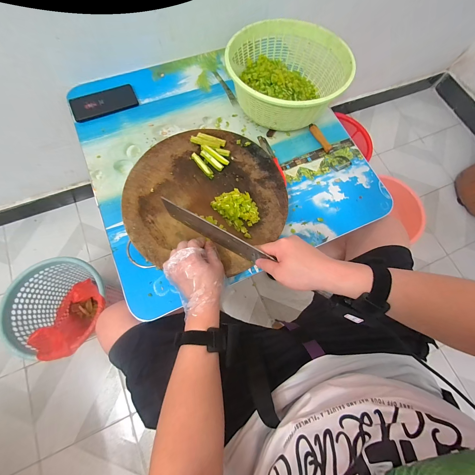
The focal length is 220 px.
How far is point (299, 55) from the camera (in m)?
0.497
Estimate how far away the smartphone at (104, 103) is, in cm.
58.2
